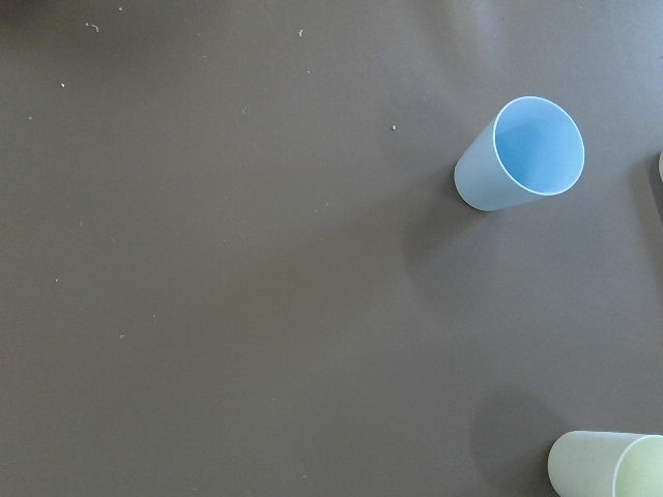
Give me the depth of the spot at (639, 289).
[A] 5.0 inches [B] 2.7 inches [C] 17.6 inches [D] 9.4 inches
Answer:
[C] 17.6 inches
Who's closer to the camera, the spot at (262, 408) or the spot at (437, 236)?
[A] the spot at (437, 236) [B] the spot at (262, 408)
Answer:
[B] the spot at (262, 408)
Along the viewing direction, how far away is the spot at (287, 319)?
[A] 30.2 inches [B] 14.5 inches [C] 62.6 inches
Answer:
[B] 14.5 inches
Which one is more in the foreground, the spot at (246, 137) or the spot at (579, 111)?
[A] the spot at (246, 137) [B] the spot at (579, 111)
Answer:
[A] the spot at (246, 137)
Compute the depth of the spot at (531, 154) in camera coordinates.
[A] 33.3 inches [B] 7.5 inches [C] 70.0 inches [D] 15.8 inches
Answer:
[D] 15.8 inches
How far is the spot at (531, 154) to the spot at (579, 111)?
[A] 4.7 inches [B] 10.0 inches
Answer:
[A] 4.7 inches
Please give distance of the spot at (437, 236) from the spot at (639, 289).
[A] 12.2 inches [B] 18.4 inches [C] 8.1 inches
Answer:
[C] 8.1 inches
